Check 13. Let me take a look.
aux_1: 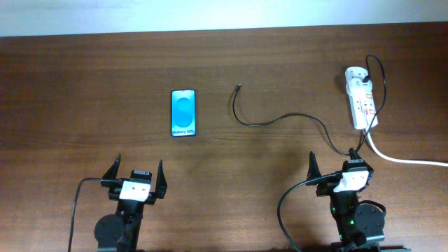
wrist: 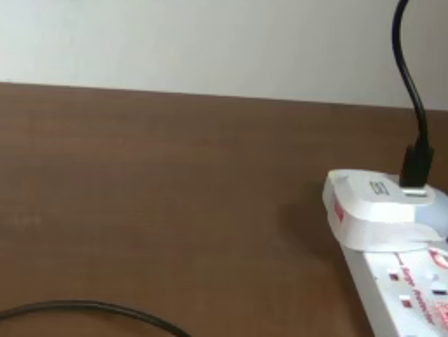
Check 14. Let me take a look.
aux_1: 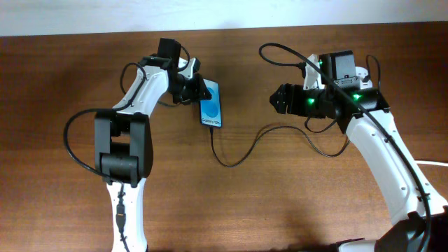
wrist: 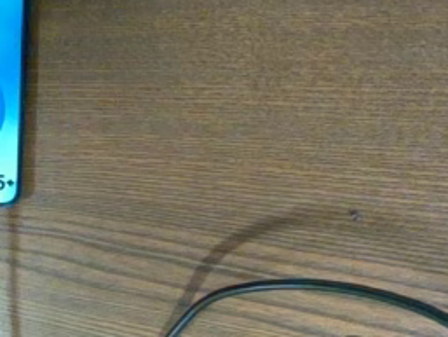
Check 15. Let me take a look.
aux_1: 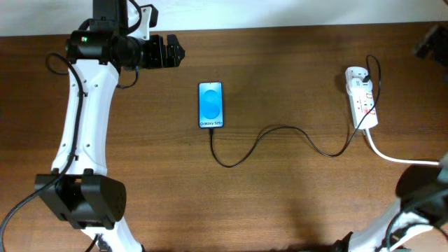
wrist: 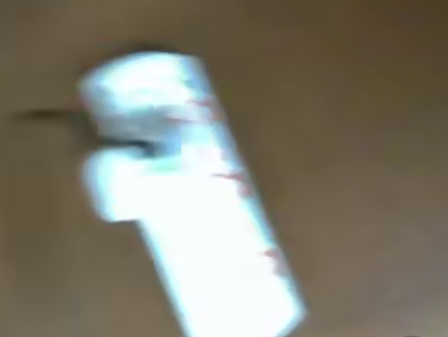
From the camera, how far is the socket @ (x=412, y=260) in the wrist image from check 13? 37.2 cm
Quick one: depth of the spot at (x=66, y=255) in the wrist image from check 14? 30.9 cm
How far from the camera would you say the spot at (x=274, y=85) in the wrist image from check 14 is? 27.9 cm
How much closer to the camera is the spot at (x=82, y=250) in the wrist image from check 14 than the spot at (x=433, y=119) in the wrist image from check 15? 8.5 cm
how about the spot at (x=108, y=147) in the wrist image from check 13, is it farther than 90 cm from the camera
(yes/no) No
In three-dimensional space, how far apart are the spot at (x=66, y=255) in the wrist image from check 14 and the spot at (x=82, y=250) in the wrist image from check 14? 1.1 cm
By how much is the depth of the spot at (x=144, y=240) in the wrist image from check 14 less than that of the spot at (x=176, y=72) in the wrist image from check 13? 32.5 cm
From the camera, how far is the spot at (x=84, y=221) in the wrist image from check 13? 40.4 cm
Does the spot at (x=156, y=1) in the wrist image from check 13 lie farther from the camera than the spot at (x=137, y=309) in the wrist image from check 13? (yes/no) Yes
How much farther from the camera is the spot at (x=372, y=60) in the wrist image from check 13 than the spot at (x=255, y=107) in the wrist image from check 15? 23.2 cm
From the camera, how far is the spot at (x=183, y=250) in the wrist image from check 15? 38.0 cm
